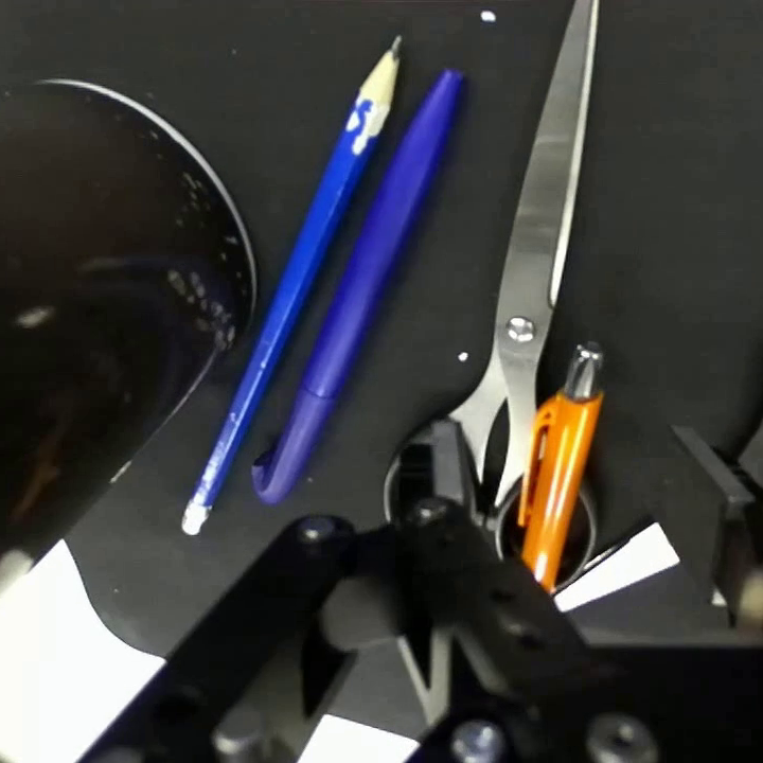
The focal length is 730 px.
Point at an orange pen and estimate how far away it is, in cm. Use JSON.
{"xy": [562, 481], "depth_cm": 18.1}
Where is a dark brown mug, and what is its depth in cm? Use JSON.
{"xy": [70, 233], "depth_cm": 14.0}
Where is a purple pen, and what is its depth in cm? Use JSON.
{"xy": [371, 277], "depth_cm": 17.1}
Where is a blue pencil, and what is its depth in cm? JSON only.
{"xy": [291, 286], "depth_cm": 18.0}
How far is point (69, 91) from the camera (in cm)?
17.1
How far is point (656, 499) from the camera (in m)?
0.19
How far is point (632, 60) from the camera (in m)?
0.14
